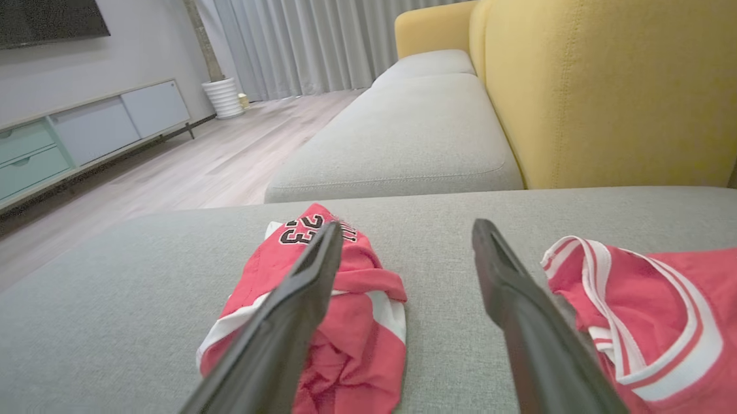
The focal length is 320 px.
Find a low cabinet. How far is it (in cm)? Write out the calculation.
Pixel: (81, 134)
Edges: (62, 110), (87, 168)
Span in the image = √((87 - 62)² + (168 - 110)²) = 63 px
True span ≈ 35.5 cm
Distance = focal length · true span / span in the image = 320 · 35.5 / 63 = 180.3 cm
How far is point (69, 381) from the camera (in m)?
0.270
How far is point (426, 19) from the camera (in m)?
2.571
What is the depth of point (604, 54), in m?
0.443
